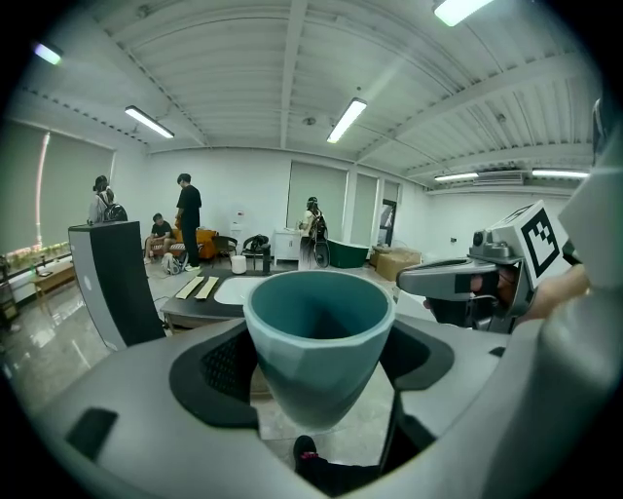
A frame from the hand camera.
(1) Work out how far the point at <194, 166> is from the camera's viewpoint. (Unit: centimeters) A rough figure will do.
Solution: approx. 261 centimeters
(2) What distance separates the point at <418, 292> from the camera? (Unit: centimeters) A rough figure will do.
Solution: approx. 13 centimeters
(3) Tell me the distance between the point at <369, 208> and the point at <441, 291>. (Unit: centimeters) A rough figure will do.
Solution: approx. 426 centimeters
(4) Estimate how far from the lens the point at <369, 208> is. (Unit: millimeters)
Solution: approx. 3934 millimeters
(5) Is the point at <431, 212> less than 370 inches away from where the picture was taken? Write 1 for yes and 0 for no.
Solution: 1
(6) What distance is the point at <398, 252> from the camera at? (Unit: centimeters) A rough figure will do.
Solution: approx. 302 centimeters
